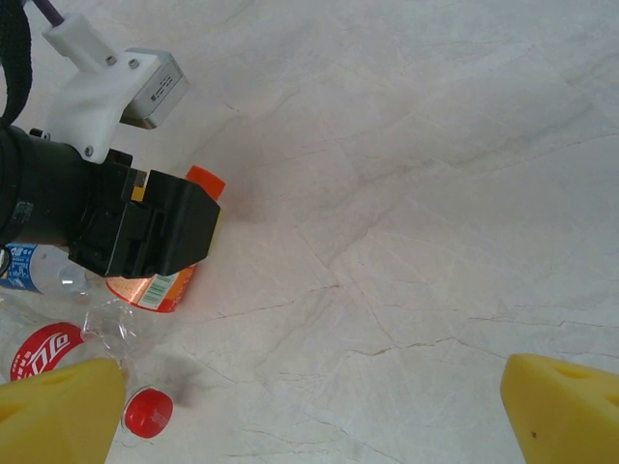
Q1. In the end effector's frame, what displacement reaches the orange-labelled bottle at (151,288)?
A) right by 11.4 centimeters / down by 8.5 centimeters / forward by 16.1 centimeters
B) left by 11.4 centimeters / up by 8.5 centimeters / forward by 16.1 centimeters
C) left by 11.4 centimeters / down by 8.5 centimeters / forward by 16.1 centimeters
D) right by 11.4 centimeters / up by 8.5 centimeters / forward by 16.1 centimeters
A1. C

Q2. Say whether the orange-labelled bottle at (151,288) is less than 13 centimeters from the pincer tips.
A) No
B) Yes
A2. A

